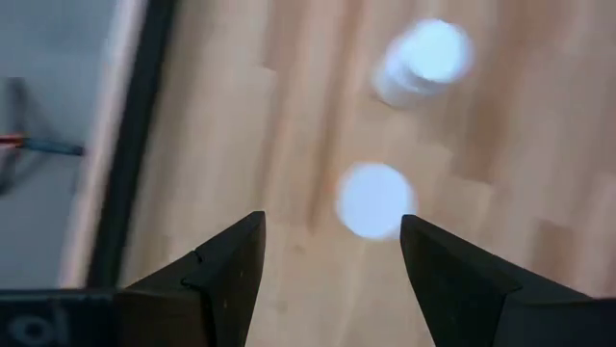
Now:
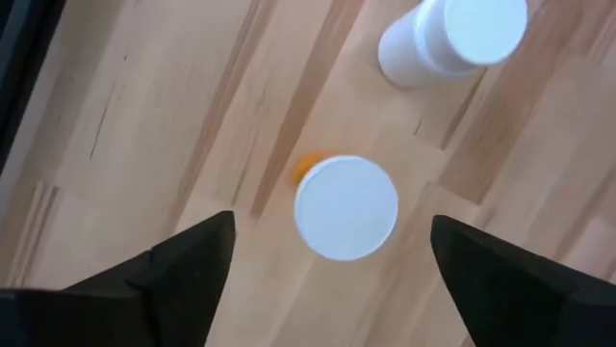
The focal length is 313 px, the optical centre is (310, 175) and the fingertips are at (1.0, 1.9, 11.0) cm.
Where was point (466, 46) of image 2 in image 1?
[428, 72]
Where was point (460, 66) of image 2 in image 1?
[432, 87]
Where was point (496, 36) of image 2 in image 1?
[447, 60]
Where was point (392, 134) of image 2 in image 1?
[400, 144]
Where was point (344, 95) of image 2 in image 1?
[358, 124]
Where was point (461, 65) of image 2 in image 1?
[432, 85]
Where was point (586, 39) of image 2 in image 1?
[543, 34]
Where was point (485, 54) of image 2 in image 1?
[444, 74]
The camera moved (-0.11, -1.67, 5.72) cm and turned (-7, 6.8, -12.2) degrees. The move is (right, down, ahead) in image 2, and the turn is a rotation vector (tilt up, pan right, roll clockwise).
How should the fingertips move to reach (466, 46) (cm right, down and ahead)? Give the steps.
Match in image 1: (428, 72)
Lens distortion: small
Corrected for the turn = (428, 72) rotated by (7, -6.8, 12.2) degrees = (414, 57)
Parallax in x = 414 - 466 = -52 px
Pixels from centre = 414 - 310 = 104 px
Depth = (focal length · move right - pixels from centre · move ahead) / parallax = (313 · (-0.11) - 104 · 5.72) / (-52) = (-34.43 - 594.88) / (-52) = -629.31 / (-52) = 12.1 cm
Right of the camera = (x - centre x) · depth / focal length = (466 - 310) · 12.1 / 313 = 6.0 cm
Down from the camera = (y - centre y) · depth / focal length = (46 - 175) · 12.1 / 313 = -5.0 cm
Offset = (right, down, depth) - fingertips = (6.0, -5.0, 12.1) - (1.0, 1.9, 11.0) = (5.0, -6.9, 1.1) cm
Would closing now pinch that exact spot? no
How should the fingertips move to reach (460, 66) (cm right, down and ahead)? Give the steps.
Match in image 1: (432, 87)
Lens distortion: small
Corrected for the turn = (432, 87) rotated by (7, -6.8, 12.2) degrees = (414, 73)
Parallax in x = 414 - 460 = -46 px
Pixels from centre = 414 - 310 = 104 px
Depth = (focal length · move right - pixels from centre · move ahead) / parallax = (313 · (-0.11) - 104 · 5.72) / (-46) = (-34.43 - 594.88) / (-46) = -629.31 / (-46) = 13.7 cm
Right of the camera = (x - centre x) · depth / focal length = (460 - 310) · 13.7 / 313 = 6.6 cm
Down from the camera = (y - centre y) · depth / focal length = (66 - 175) · 13.7 / 313 = -4.8 cm
Offset = (right, down, depth) - fingertips = (6.6, -4.8, 13.7) - (1.0, 1.9, 11.0) = (5.6, -6.7, 2.7) cm
Would closing now pinch that exact spot? no
